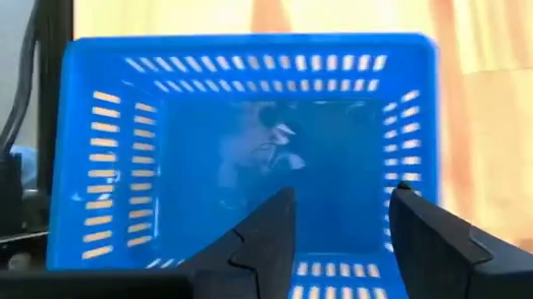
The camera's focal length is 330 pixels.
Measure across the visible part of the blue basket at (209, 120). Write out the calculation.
True size ≈ 15.1 cm
Opposite edges: (55, 179), (437, 179)
Apparent size = 437 - 55 = 382 px
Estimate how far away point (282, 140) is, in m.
0.184
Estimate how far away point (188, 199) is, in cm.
18.6
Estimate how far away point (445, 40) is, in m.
0.185
